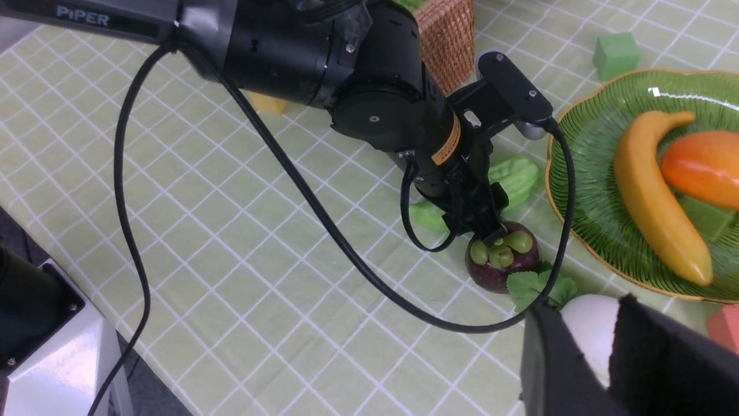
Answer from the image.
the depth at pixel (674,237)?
roughly 43.4 cm
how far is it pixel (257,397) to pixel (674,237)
roughly 37.7 cm
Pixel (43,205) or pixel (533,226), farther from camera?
pixel (43,205)
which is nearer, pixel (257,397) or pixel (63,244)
pixel (257,397)
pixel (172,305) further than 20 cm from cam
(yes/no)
yes
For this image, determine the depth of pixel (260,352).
roughly 47.9 cm
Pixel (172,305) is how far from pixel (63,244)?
roughly 16.9 cm
